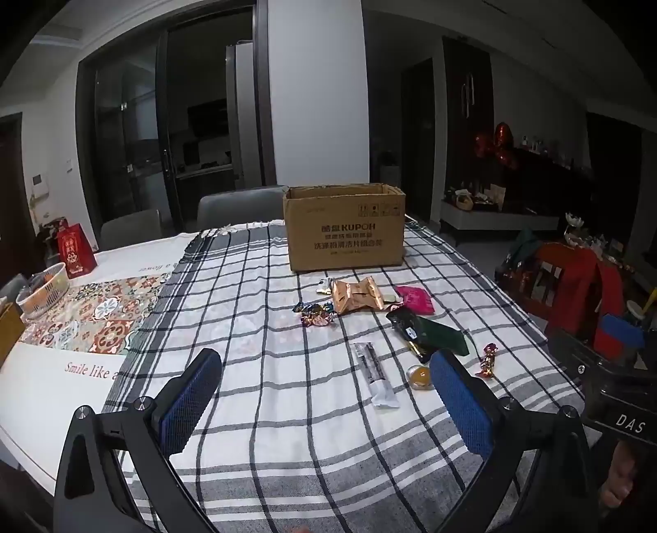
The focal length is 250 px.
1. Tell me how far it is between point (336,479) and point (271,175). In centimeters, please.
156.2
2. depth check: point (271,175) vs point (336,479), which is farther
point (271,175)
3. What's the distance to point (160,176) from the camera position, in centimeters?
139.8
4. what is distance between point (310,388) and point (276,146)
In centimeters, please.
145.4
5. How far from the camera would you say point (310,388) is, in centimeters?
28.3
